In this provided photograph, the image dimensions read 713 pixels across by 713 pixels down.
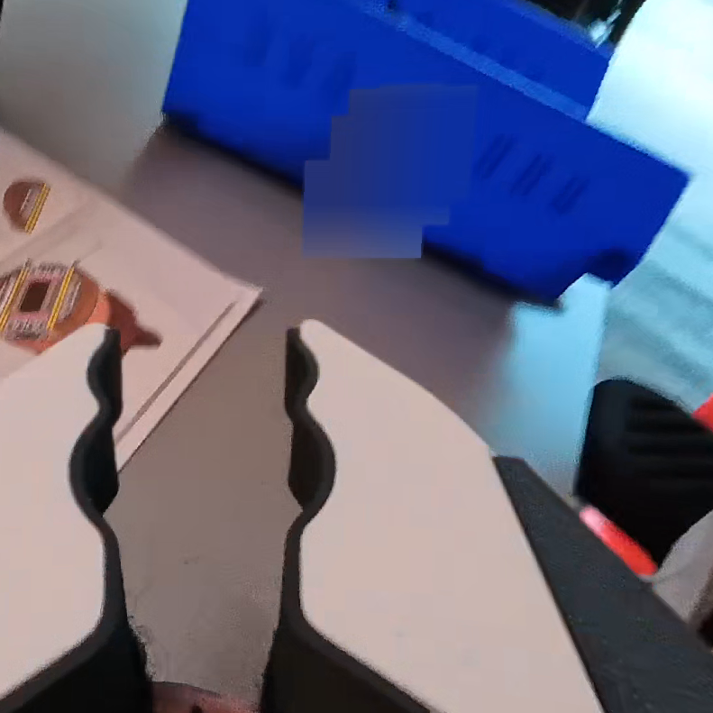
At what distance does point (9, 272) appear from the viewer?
0.927 feet

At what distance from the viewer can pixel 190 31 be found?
1.259 ft

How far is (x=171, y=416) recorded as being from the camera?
0.277m

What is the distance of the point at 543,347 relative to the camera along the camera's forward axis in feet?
1.530

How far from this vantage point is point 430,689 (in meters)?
0.068

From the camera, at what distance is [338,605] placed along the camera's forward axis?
0.244 ft

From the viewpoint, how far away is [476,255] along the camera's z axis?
46.4 cm

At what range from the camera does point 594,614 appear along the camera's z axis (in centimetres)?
7.9
